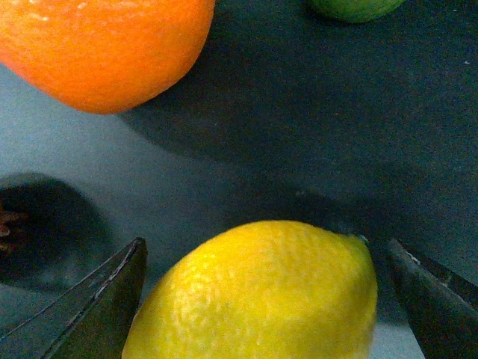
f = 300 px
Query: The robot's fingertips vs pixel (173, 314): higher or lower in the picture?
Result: higher
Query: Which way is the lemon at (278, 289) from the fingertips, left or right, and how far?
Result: right 2mm
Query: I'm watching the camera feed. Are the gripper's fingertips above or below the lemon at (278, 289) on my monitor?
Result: above
